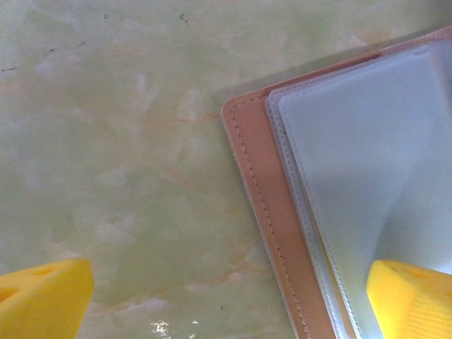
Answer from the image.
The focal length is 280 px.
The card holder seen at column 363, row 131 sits sixty-five millimetres from the gripper's fingertips.
